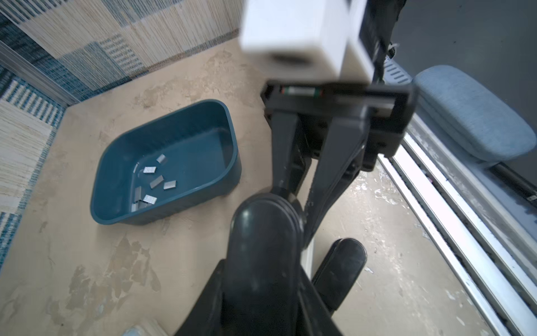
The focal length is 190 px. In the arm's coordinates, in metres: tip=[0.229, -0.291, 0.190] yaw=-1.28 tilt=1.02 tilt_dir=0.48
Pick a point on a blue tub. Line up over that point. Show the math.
Blue tub: at (193, 134)
Where the gripper would land: (256, 270)
Gap right in the picture ≈ -0.182 m
Gap up in the picture ≈ 0.237 m
Picture right, in the arm's axes = (cos(yaw), sin(yaw)) = (cos(-1.28), sin(-1.28)) = (0.287, -0.958)
Picture up, in the arm's axes = (-sin(yaw), cos(yaw)) = (0.958, 0.287)
Move = gap right × picture right + gap up × picture up = -0.182 × (0.287, -0.958) + 0.237 × (0.958, 0.287) = (0.175, 0.242) m
Target = tip + move = (0.229, -0.291) + (0.175, 0.242) = (0.404, -0.049) m
Distance to move = √(0.175² + 0.242²) = 0.299 m
Lined up before the move (within 0.02 m)? 0.299 ≥ 0.02, so no
